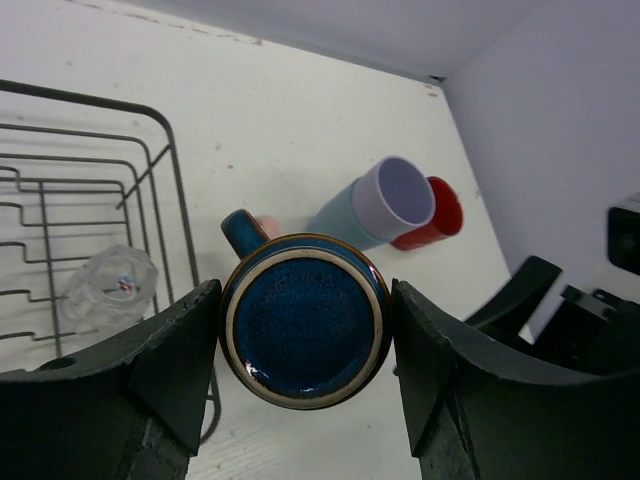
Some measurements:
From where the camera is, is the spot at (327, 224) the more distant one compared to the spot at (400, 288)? yes
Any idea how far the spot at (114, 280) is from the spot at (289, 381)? 7.7 inches
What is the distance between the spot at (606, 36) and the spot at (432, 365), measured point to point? 31.8 inches
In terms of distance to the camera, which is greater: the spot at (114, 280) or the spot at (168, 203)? the spot at (168, 203)
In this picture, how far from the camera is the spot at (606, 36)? 25.5 inches
